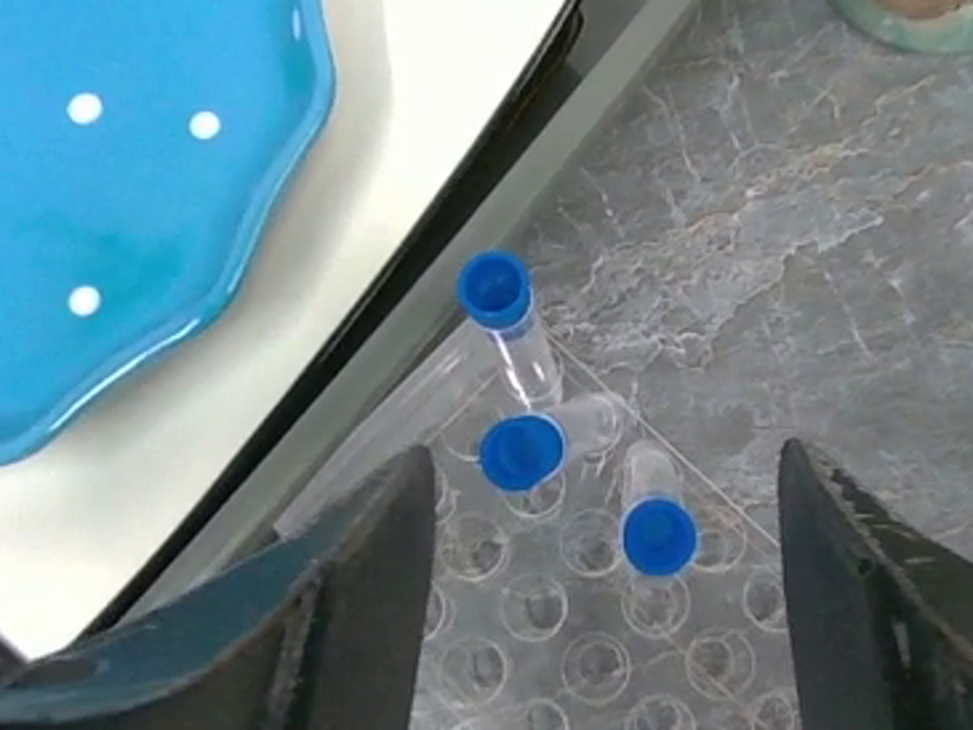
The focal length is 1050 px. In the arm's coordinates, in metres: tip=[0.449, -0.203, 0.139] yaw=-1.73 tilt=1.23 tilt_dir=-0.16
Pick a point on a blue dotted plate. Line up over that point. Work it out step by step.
Blue dotted plate: at (46, 62)
Going straight down, the gripper lands at: (620, 582)
Gap right in the image ≈ -0.136 m
Gap up in the image ≈ 0.115 m
Image right, in the arm's axes = (cos(yaw), sin(yaw)) = (cos(-1.73), sin(-1.73)) = (-0.159, -0.987)
Image up, in the arm's axes = (-sin(yaw), cos(yaw)) = (0.987, -0.159)
Move = gap right × image right + gap up × image up = -0.136 × (-0.159, -0.987) + 0.115 × (0.987, -0.159) = (0.135, 0.116) m
Goal = tip + move = (0.449, -0.203) + (0.135, 0.116) = (0.584, -0.087) m
Length of the move = √(0.135² + 0.116²) = 0.178 m
Lined up to begin with (within 0.02 m)? 0.178 ≥ 0.02, so no
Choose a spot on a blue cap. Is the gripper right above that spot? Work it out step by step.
Blue cap: at (494, 286)
Going straight down, the gripper lands at: (620, 582)
Gap right in the image ≈ -0.022 m
Gap up in the image ≈ 0.044 m
Image right, in the arm's axes = (cos(yaw), sin(yaw)) = (cos(-1.73), sin(-1.73)) = (-0.159, -0.987)
Image up, in the arm's axes = (-sin(yaw), cos(yaw)) = (0.987, -0.159)
Move = gap right × image right + gap up × image up = -0.022 × (-0.159, -0.987) + 0.044 × (0.987, -0.159) = (0.047, 0.015) m
Goal = tip + move = (0.449, -0.203) + (0.047, 0.015) = (0.496, -0.188) m
Length of the move = √(0.047² + 0.015²) = 0.049 m
Lined up (within 0.02 m)? 0.049 ≥ 0.02, so no
